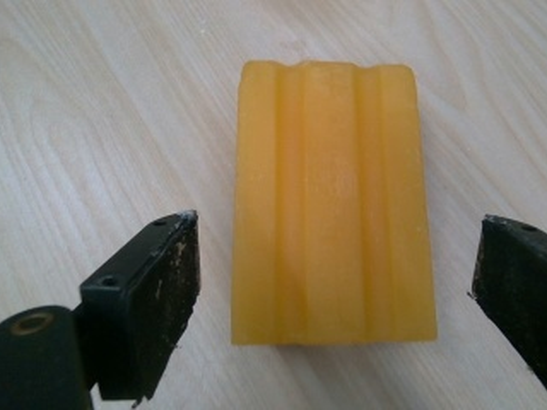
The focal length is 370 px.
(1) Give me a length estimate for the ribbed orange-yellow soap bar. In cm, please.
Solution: 10.2 centimetres
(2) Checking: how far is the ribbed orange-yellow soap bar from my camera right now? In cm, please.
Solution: 12.9 centimetres
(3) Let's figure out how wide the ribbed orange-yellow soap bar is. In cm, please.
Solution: 6.8 centimetres
